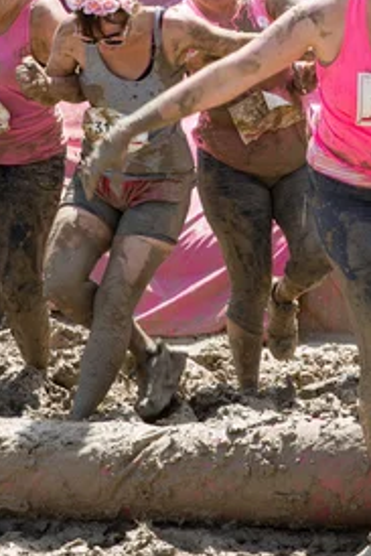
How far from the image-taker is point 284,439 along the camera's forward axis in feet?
16.7

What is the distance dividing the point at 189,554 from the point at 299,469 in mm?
361

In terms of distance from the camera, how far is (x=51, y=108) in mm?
6259

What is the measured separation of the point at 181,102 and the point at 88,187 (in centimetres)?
31

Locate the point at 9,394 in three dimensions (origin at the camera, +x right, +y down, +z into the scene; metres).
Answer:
(-0.60, 0.39, 6.48)

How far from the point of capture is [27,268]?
6.43 meters

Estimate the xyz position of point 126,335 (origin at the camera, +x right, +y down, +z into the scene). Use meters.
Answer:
(-0.18, 0.17, 5.71)

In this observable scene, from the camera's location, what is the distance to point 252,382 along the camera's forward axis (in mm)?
6296

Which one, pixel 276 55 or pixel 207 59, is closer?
pixel 276 55

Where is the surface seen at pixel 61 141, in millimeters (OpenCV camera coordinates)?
(-418, -462, 6402)

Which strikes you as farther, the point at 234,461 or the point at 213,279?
the point at 213,279

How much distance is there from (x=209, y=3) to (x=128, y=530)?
172cm

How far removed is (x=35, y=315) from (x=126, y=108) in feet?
3.60

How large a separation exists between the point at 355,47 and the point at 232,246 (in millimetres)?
1710

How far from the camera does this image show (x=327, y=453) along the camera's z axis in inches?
197

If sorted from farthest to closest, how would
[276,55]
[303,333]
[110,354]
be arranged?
[303,333]
[110,354]
[276,55]

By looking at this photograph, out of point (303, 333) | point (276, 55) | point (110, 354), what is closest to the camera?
point (276, 55)

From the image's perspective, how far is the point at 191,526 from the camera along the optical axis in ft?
17.0

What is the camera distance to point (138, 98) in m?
5.74

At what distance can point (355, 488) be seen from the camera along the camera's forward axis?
4931 millimetres

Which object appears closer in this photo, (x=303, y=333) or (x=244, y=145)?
(x=244, y=145)

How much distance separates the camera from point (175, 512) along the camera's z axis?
514 centimetres

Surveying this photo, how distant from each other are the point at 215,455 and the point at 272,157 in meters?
1.24
